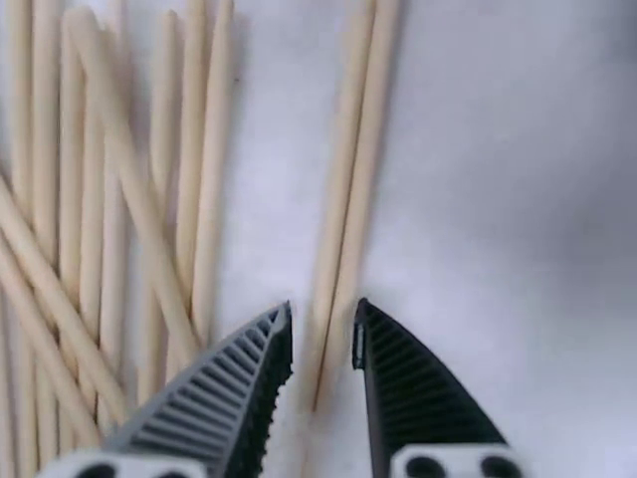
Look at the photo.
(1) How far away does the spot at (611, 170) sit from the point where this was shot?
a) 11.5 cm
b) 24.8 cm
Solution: a)
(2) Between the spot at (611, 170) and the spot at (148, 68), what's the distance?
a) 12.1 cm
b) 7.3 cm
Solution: a)
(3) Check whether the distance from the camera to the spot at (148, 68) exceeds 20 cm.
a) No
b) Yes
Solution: a)
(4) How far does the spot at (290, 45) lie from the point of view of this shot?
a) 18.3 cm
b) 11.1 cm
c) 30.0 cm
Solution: b)
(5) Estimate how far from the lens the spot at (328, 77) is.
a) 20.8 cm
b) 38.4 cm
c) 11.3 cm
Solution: c)
